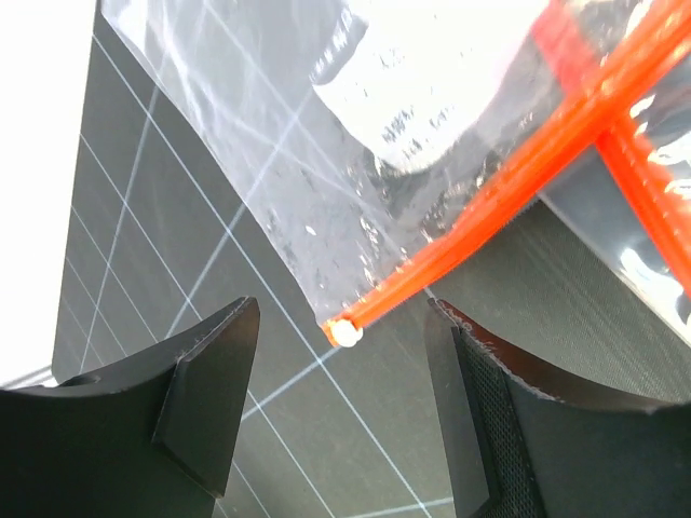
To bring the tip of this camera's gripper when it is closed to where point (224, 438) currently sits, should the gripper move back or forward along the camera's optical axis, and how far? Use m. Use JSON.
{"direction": "back", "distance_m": 0.036}

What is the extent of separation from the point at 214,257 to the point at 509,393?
27.1 centimetres

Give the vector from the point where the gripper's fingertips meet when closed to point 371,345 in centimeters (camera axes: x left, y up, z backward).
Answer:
(-1.7, -3.1, -9.1)

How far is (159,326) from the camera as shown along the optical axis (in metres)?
0.417

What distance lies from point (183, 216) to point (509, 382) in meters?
0.293

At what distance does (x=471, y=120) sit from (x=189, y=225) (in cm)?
23.1

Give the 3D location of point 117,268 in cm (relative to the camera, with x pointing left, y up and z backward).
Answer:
(24.0, -1.0, -43.9)

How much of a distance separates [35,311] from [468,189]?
70.7 centimetres

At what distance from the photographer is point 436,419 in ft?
0.745

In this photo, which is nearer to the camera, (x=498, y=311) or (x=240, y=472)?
(x=498, y=311)

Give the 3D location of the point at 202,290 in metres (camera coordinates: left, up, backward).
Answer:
(0.117, -0.026, -0.340)

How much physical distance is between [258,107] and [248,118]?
0.011 m

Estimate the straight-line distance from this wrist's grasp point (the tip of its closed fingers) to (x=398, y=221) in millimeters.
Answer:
69

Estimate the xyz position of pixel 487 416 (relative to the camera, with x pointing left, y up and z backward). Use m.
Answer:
(-0.028, -0.032, -0.085)

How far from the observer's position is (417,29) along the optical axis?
0.545 feet

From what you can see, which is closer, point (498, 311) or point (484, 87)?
point (484, 87)

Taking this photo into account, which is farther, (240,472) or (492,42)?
(240,472)

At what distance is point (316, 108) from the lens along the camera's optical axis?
0.690ft

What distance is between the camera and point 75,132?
15.51 inches

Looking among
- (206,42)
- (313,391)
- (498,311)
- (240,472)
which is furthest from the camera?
(240,472)

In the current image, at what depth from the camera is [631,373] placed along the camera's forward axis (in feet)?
0.518

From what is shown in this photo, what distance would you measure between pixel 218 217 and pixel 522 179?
208mm

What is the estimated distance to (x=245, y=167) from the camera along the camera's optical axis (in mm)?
259

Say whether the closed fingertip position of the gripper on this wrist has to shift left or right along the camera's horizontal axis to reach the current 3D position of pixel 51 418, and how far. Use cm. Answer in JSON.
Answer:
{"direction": "left", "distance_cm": 3.1}

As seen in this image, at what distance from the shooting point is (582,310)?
0.162 m

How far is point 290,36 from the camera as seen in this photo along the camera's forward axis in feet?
0.675

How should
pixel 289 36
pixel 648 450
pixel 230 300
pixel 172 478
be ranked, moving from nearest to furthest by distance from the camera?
pixel 648 450, pixel 172 478, pixel 289 36, pixel 230 300
